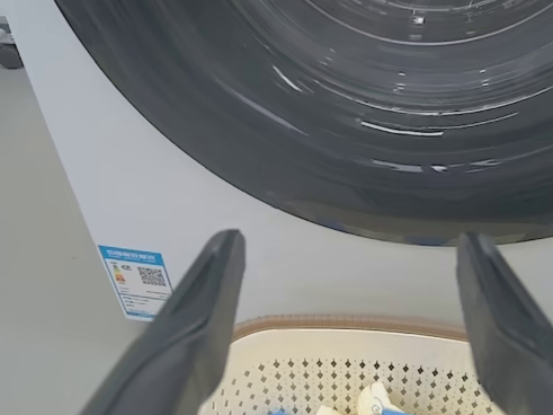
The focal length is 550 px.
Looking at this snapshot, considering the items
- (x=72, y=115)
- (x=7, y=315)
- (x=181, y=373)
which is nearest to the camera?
(x=181, y=373)

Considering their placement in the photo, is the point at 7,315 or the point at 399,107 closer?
the point at 399,107

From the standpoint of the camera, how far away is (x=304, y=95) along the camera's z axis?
37.0cm

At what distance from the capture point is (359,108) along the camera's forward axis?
0.369 m

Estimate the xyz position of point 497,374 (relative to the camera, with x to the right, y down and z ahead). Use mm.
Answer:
(33, 25, 81)

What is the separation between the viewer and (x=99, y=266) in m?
0.725

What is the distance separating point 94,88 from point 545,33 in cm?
31.9

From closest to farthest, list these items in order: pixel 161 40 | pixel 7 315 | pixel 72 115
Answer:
1. pixel 161 40
2. pixel 72 115
3. pixel 7 315

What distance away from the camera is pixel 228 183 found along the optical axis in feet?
1.475

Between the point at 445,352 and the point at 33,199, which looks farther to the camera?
the point at 33,199

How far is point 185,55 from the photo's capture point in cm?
35.9

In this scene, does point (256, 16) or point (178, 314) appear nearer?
point (178, 314)

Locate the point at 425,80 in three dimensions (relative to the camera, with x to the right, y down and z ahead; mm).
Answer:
(103, -88, 370)

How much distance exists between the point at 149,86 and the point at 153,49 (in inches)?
1.03

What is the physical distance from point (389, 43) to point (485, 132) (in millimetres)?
93

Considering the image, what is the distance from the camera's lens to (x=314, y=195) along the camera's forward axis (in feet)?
1.274

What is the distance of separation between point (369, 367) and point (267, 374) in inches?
3.44

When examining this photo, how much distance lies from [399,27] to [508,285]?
318 mm

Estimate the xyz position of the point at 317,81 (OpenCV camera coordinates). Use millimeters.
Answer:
(28, -86, 376)

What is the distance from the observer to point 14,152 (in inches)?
37.45

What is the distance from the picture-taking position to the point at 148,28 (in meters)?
0.350

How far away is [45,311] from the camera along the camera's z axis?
2.238 ft

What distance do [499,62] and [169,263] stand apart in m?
0.343
